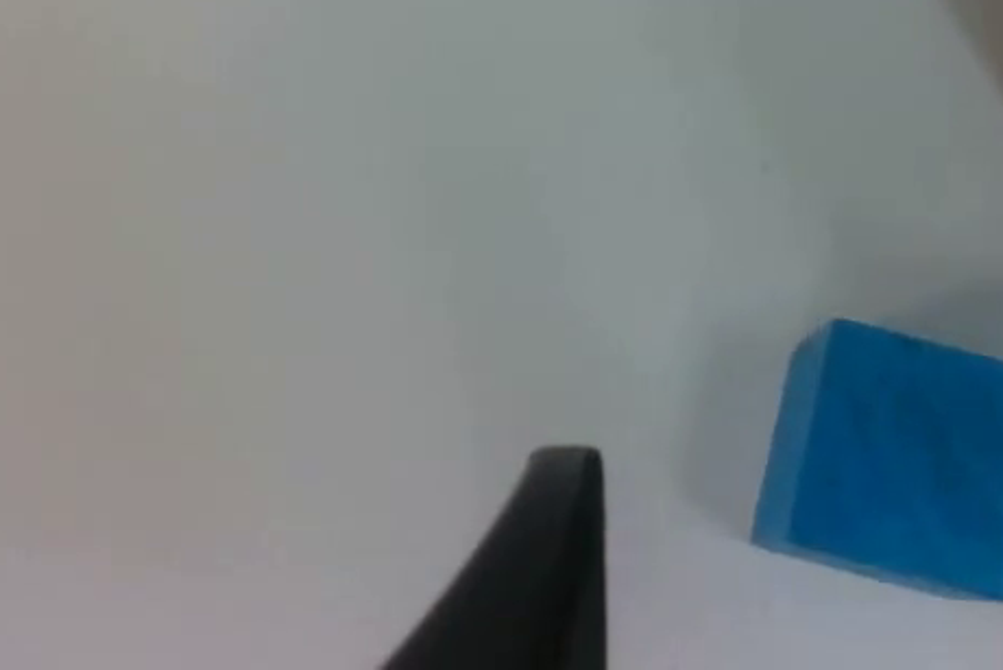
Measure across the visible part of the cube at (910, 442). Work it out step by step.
Real size ≈ 5.0 cm
Edge pixels: (877, 577), (935, 344)
Size in the image = √((935 - 877)² + (577 - 344)²) = 240 px
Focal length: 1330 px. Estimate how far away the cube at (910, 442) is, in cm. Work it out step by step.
Depth = focal length · real size / size in the image = 1330 · 5.0 / 240 = 27.7 cm
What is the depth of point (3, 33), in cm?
34.0
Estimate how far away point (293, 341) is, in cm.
32.4
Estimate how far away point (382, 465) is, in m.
0.32
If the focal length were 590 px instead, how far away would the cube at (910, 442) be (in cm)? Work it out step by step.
Depth = focal length · real size / size in the image = 590 · 5.0 / 240 = 12.3 cm
